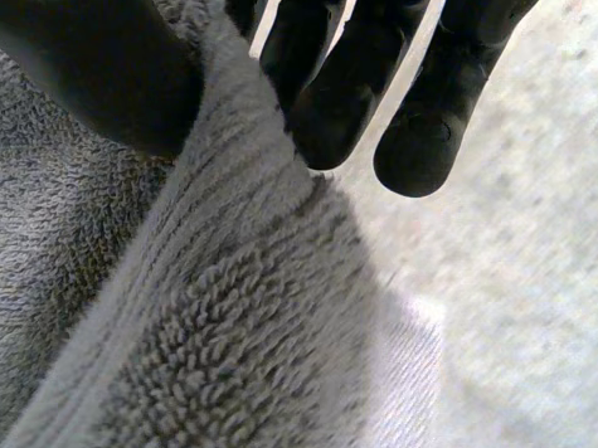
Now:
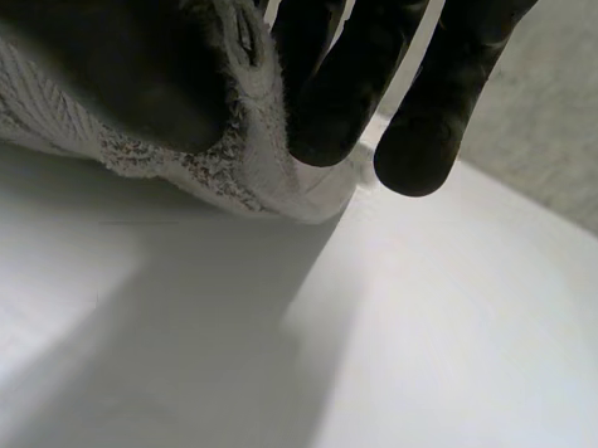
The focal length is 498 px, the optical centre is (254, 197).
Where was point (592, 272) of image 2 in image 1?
out of view
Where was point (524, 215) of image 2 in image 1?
out of view
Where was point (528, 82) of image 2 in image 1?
out of view
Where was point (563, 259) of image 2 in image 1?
out of view
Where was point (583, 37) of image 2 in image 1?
out of view
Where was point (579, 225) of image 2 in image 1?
out of view
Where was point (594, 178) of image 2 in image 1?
out of view
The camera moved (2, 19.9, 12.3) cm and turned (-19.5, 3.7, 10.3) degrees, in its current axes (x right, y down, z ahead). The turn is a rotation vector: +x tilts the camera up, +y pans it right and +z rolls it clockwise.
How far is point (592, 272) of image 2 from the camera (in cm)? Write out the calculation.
In image 1: out of view, so can't triangulate
Depth by eye ≈ 48.0 cm
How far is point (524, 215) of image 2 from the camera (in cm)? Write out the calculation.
In image 1: out of view, so can't triangulate
Depth by eye ≈ 54.4 cm
